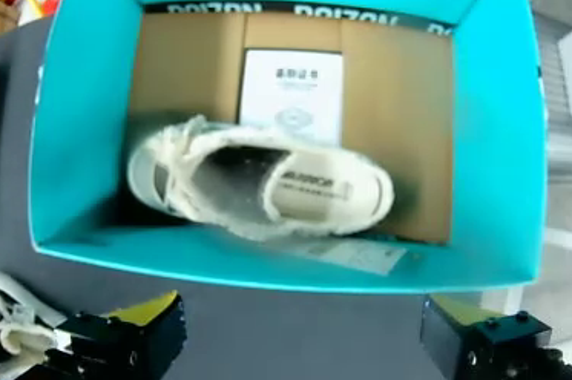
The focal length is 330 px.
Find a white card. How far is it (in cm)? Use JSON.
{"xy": [292, 92], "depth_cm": 34.5}
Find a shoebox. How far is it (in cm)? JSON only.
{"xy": [489, 131], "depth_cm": 27.4}
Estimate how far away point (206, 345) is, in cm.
34.9
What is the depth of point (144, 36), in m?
0.335
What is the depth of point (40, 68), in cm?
34.4
